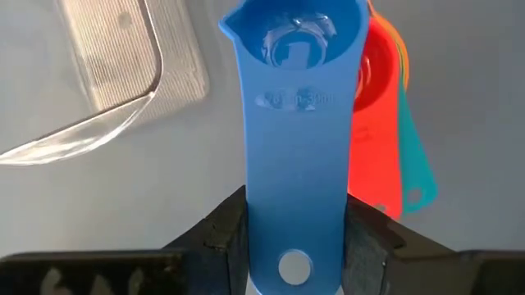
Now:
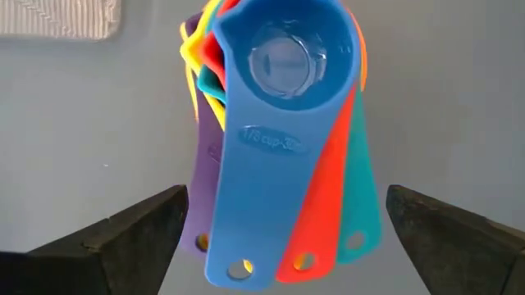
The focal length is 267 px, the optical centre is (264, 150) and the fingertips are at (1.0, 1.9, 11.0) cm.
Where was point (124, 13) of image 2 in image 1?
[209, 74]
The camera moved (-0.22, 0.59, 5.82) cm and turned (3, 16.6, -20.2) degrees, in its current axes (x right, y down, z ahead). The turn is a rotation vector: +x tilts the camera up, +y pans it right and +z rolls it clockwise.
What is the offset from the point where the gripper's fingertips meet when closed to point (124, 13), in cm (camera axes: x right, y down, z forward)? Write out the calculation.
Same point in image 1: (209, 74)
Lens distortion: small
Without the rotation = (209, 74) rotated by (-3, -16.6, 20.2) degrees = (155, 53)
Disparity in y = 53 - 13 = 40 px
Pixels from centre = 53 - 150 = -97 px
Depth = (focal length · move down - pixels from centre · move ahead) / disparity = (267 · 0.59 - (-97) · 5.82) / 40 = (157.53 - (-564.54)) / 40 = 722.07 / 40 = 18.1 cm
Right of the camera ≈ -9.7 cm
Down from the camera ≈ -9.4 cm
From the fingertips = (right, down, depth) - fingertips = (-9.7, -9.4, 18.1) - (1.0, 1.9, 11.0) = (-10.7, -11.3, 7.1) cm
Between the fingers? no
